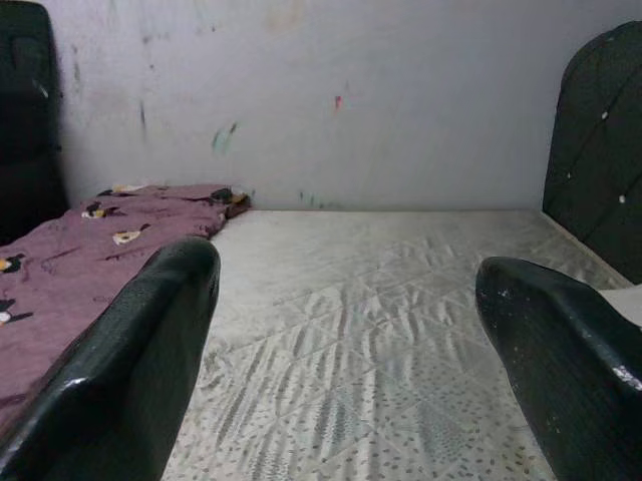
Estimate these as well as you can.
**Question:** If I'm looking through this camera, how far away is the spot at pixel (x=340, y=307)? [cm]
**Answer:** That's 89.3 cm.

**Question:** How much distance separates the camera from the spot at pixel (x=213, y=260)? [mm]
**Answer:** 95 mm from the camera.

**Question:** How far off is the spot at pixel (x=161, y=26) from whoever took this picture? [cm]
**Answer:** The depth is 141.7 cm.

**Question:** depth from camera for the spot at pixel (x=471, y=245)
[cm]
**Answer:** Somewhere near 117.8 cm.

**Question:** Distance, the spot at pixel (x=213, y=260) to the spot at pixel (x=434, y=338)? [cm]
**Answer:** About 75.1 cm, straight-line.

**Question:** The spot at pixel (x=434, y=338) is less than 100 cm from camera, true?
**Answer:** Yes

